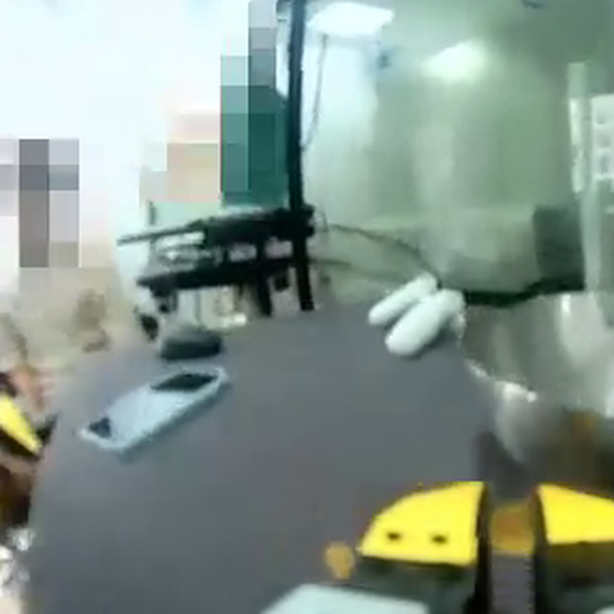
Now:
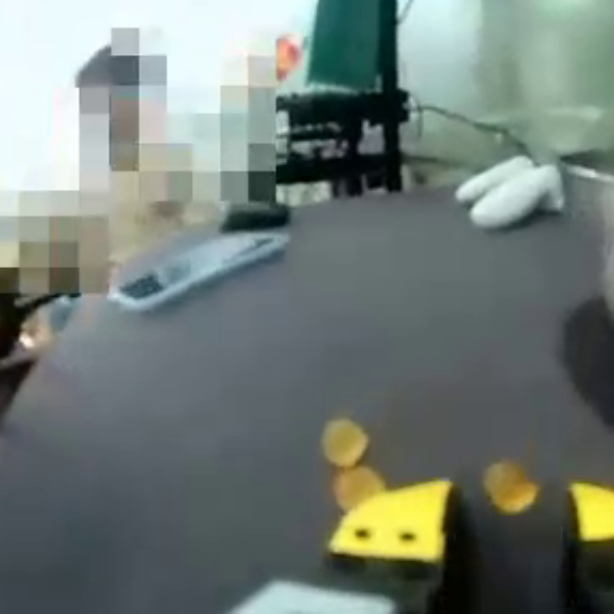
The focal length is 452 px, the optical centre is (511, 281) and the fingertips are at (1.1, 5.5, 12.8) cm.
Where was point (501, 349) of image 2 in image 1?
[431, 473]
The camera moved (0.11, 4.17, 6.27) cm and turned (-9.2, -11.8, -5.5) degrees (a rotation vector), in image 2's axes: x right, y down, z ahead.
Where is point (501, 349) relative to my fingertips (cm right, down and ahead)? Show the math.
In image 1: (431, 473)
Lens distortion: too large to triangulate
Depth ≈ 21.8 cm
Right of the camera = (x - centre x) * depth / focal length = (501 - 511) * 21.8 / 452 = -0.5 cm
Down from the camera = (y - centre y) * depth / focal length = (349 - 281) * 21.8 / 452 = 3.3 cm
Offset = (right, down, depth) - fingertips = (-0.5, 3.3, 21.8) - (1.1, 5.5, 12.8) = (-1.6, -2.2, 9.0) cm
Between the fingers? no
